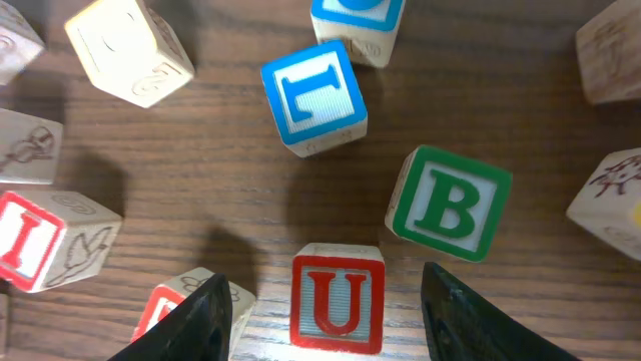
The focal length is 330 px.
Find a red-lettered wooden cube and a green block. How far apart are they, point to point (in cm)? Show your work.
Red-lettered wooden cube: at (339, 270), depth ≈ 10.4 cm
Green block: at (451, 195), depth ≈ 10.1 cm
Offset across the image ≈ 4.2 cm
Depth offset = 10.4 - 10.1 = 0.3 cm
Distance = √(offset across the image² + depth offset²) = √(4.2² + 0.3²) = 4.2 cm
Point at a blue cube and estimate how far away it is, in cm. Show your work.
Pixel: (314, 98)
Edges: (273, 113), (356, 86)
Size in the image = √((356 - 273)² + (113 - 86)²) = 87 px
Real size ≈ 2.9 cm
Distance = focal length × real size / size in the image = 330 × 2.9 / 87 = 11.0 cm
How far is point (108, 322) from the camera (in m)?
0.14
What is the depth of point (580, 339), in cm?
12.1
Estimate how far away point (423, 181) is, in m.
0.10
